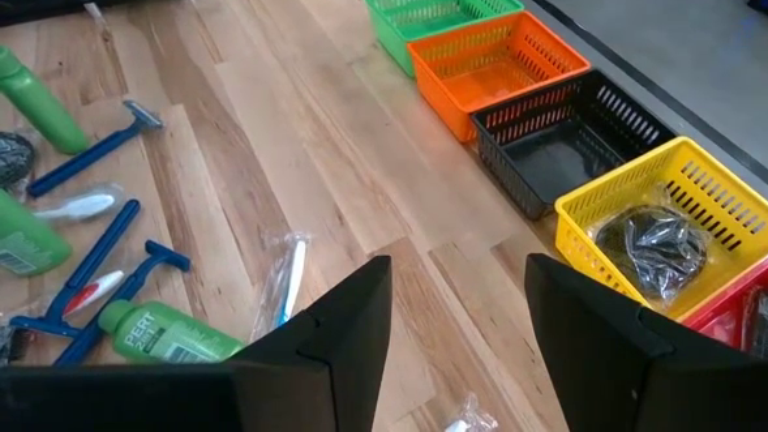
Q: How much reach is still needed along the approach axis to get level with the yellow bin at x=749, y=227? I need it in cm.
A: Approximately 21.1 centimetres.
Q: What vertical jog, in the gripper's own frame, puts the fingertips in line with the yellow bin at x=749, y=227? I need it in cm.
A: Down by 8.6 centimetres.
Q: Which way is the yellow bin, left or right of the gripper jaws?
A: Right.
